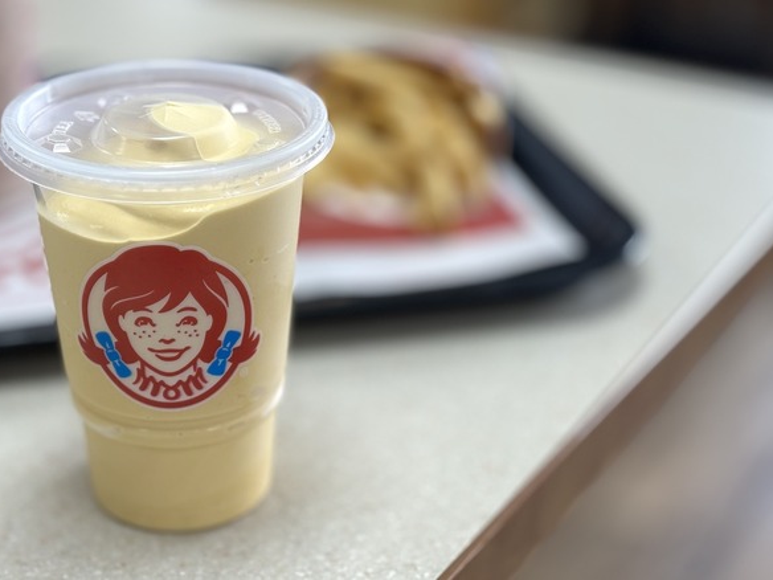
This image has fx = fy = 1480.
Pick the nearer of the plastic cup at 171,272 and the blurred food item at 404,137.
The plastic cup
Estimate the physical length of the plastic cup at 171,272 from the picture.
5.3in
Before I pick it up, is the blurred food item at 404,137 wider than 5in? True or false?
False
